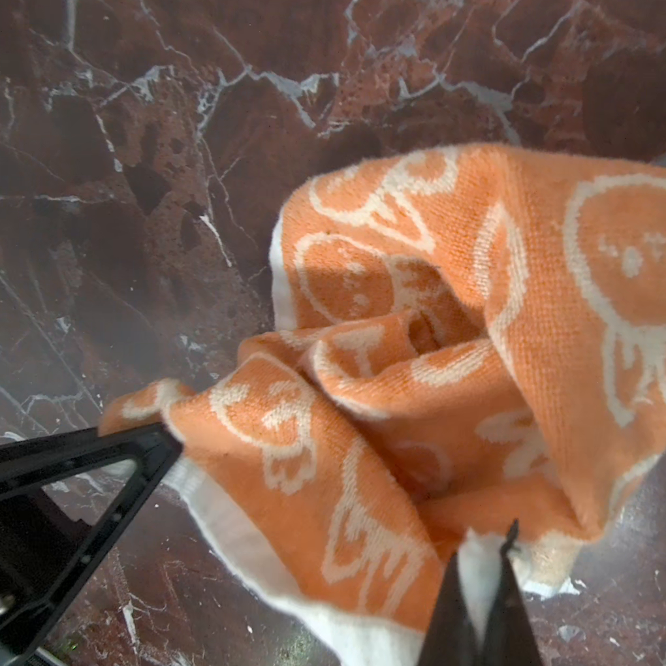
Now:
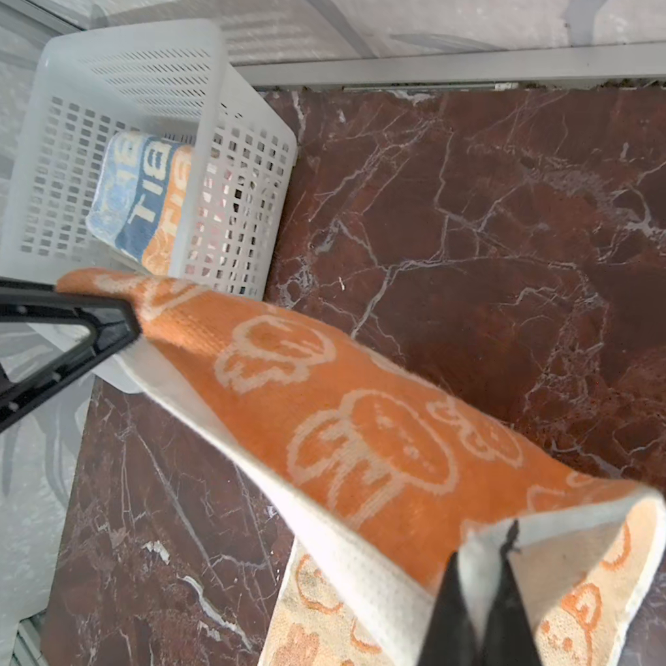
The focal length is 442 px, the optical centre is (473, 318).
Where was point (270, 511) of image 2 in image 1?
[62, 324]
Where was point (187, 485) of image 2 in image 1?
out of view
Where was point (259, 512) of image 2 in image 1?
[53, 334]
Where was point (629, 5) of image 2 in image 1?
out of view
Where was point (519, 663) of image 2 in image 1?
on the gripper
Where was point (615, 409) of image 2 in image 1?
out of view
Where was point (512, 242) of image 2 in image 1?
out of view
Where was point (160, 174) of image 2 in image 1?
out of view
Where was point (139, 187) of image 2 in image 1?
out of view
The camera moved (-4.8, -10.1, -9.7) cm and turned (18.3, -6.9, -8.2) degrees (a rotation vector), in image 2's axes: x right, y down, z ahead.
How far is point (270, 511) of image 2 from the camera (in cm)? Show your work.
Same point in image 1: (62, 324)
Lens distortion: small, but non-square pixels can throw off triangulation
Estimated depth ≈ 39.8 cm
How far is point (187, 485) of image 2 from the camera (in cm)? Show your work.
Same point in image 1: out of view, so can't triangulate
Estimated depth ≈ 46.0 cm
